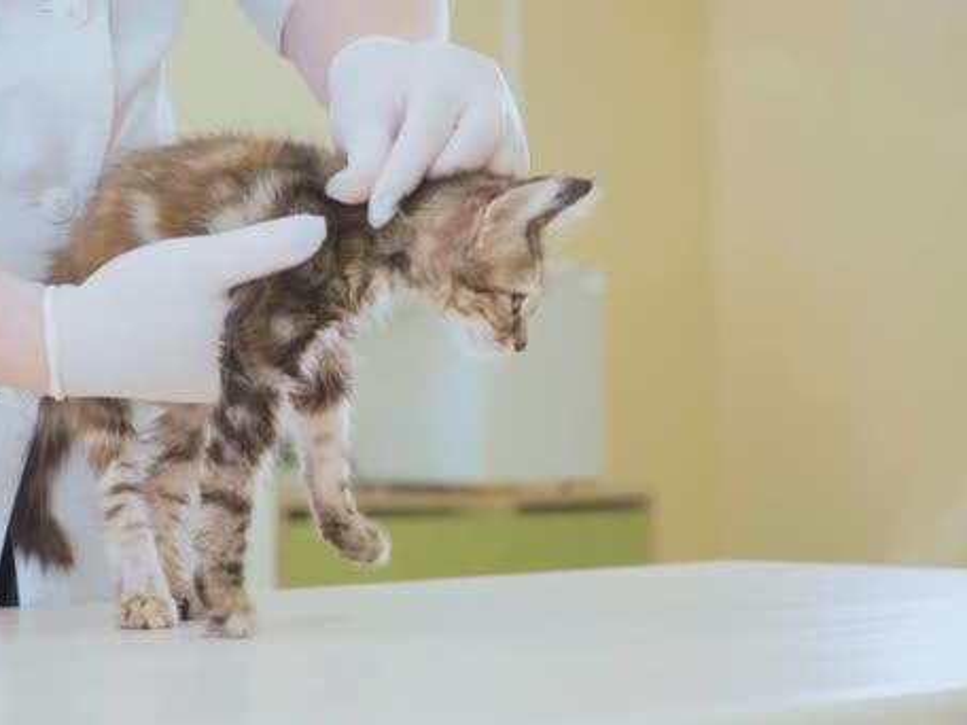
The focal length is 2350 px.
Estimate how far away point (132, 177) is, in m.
1.238
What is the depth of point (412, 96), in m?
1.197
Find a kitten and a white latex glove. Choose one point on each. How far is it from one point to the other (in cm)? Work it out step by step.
Kitten: pixel (268, 357), depth ≈ 112.8 cm
White latex glove: pixel (162, 312), depth ≈ 114.7 cm
Gap across the image ≈ 5.7 cm
Depth gap = 114.7 - 112.8 = 1.9 cm
Distance = √(gap across the image² + depth gap²) = √(5.7² + 1.9²) = 6.0 cm
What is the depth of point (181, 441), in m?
1.240
